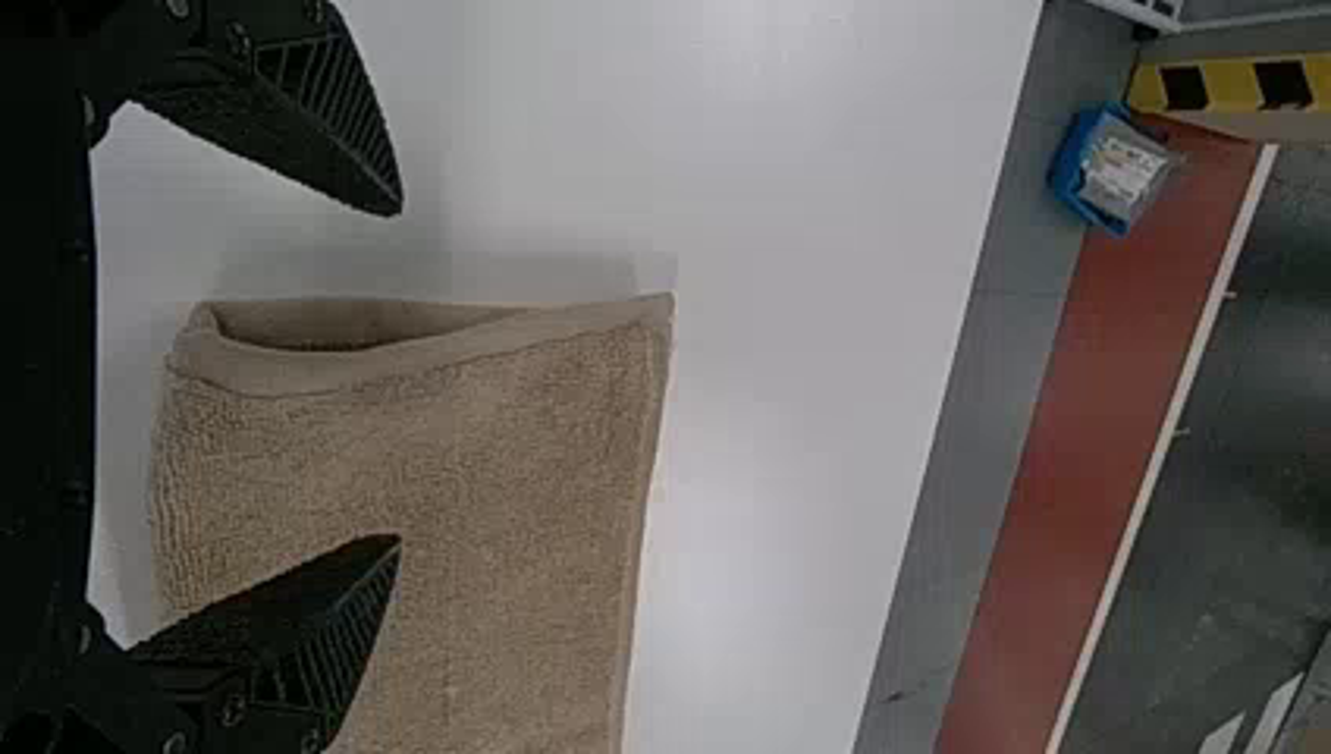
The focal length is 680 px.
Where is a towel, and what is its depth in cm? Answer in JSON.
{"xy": [503, 519], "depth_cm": 26.2}
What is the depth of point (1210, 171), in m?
2.034
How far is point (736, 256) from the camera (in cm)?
27.6
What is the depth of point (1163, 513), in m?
2.679
